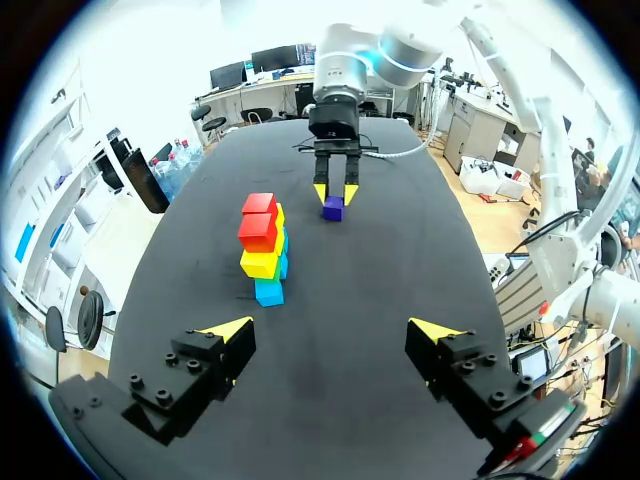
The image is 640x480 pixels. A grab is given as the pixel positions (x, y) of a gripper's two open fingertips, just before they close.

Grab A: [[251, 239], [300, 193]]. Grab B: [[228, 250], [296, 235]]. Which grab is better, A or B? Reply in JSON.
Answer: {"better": "B", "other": "finger_hits_object"}

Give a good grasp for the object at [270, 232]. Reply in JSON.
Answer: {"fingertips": [[233, 263], [285, 210]]}

